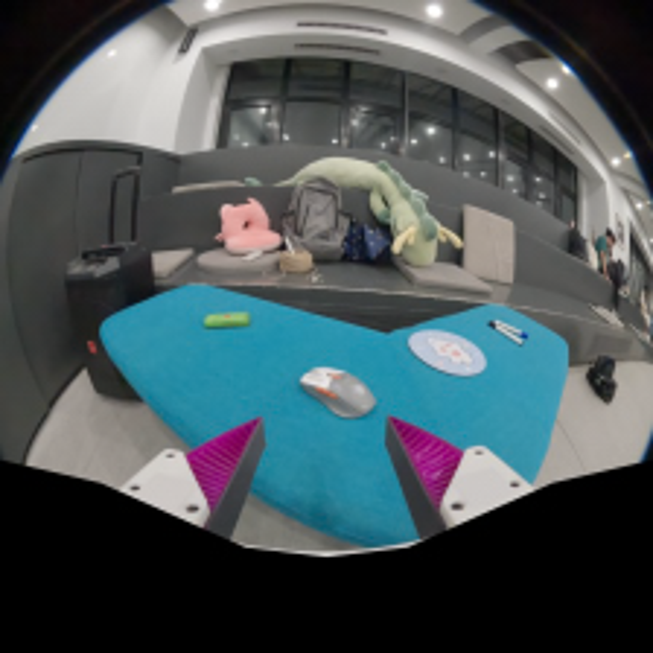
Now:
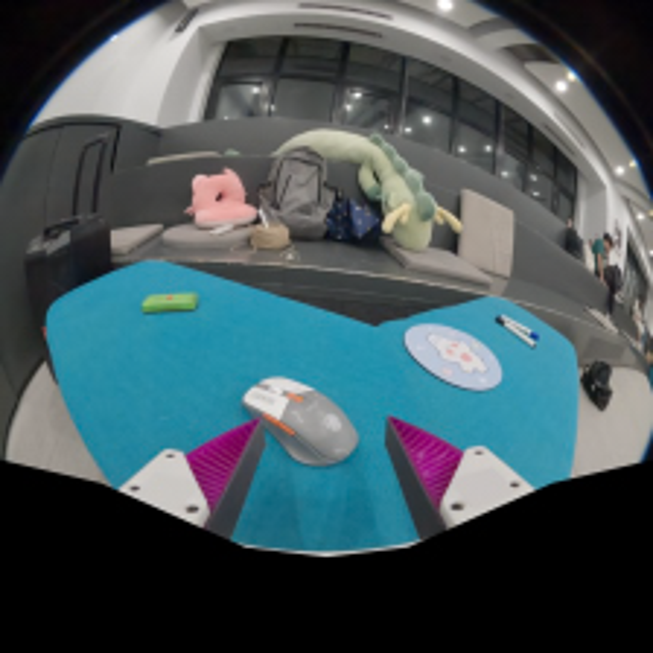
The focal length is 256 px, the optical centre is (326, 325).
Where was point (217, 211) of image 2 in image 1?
[245, 238]
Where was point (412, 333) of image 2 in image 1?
[415, 337]
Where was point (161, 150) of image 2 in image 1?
[183, 177]
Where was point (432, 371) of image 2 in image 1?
[429, 363]
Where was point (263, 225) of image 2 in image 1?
[290, 252]
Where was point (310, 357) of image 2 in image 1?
[341, 355]
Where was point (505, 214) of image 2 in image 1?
[506, 225]
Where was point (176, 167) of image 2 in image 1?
[202, 196]
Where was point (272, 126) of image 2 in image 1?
[285, 153]
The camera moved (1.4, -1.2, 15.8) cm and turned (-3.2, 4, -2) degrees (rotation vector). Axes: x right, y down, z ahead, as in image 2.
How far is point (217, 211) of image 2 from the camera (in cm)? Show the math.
Same point in image 1: (245, 238)
Lens distortion: too large to triangulate
Depth by eye: about 95.2 cm
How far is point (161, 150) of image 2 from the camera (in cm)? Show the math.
Same point in image 1: (183, 177)
Lens distortion: too large to triangulate
Depth by eye: about 123.9 cm
